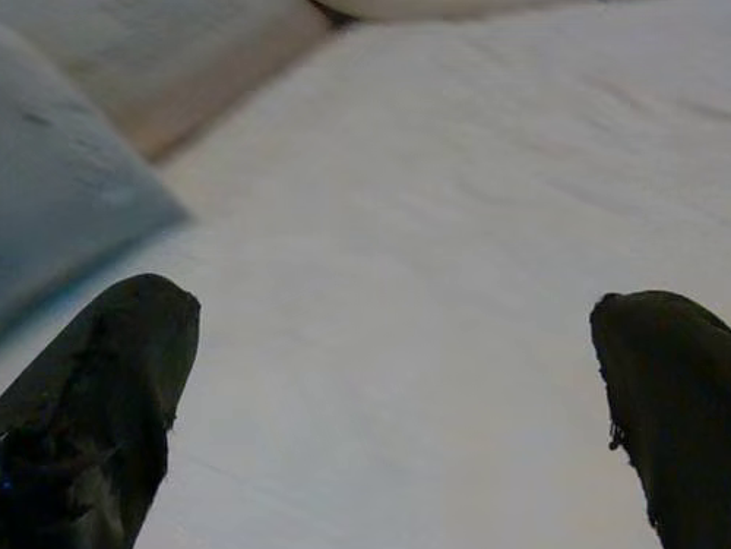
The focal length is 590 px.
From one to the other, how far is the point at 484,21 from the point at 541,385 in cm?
76.0

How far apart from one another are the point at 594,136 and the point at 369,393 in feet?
1.187

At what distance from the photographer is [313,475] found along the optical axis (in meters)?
0.312

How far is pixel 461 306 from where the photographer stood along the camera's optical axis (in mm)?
399

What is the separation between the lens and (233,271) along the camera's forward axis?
477 mm

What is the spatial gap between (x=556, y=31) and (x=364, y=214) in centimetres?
50.8

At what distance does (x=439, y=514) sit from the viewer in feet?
0.927

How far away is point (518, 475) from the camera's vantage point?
0.958 feet

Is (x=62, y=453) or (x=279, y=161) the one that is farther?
(x=279, y=161)

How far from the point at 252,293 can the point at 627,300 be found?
37.6 cm

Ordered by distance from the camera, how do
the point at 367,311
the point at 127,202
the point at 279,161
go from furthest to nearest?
the point at 279,161
the point at 127,202
the point at 367,311

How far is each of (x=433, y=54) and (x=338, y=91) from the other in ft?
0.511

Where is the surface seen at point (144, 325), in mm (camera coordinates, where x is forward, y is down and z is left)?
(82, 7, 31)

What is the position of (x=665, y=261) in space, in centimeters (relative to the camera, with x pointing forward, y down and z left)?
(40.0, -0.9, -20.2)

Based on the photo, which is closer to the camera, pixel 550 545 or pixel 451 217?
pixel 550 545

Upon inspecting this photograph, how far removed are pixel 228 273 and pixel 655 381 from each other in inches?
16.61

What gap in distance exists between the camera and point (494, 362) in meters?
0.353

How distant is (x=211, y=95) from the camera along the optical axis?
0.783 m

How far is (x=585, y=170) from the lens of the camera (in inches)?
20.29

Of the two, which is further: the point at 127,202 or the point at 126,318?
the point at 127,202

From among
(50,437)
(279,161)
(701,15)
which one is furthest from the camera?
(701,15)

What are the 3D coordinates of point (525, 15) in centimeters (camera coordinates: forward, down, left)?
(90.9, -40.4, -25.0)

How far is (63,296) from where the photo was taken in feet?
1.558
